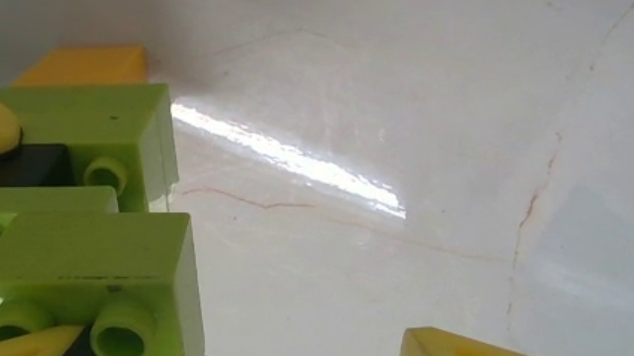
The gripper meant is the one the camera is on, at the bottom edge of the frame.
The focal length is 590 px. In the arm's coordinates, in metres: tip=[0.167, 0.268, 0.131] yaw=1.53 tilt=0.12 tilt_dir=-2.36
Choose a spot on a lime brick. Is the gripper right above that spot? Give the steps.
Lime brick: at (97, 283)
Where the gripper would land: (273, 108)
Error right in the picture ≈ -0.022 m
Error up in the picture ≈ 0.014 m (measured in the arm's xy plane; from this camera angle, the point appears below the landing spot)
Picture right, in the arm's axes = (cos(yaw), sin(yaw)) = (cos(1.53), sin(1.53)) = (0.041, 0.999)
Picture up, in the arm's axes = (-sin(yaw), cos(yaw)) = (-0.999, 0.041)
Move = error right × picture right + error up × picture up = -0.022 × (0.041, 0.999) + 0.014 × (-0.999, 0.041) = (-0.015, -0.021) m
New position = tip + move = (0.167, 0.268) + (-0.015, -0.021) = (0.152, 0.247) m
Distance to move = √((-0.015)² + (-0.021)²) = 0.026 m
Lined up (within 0.02 m)? 0.026 ≥ 0.02, so no
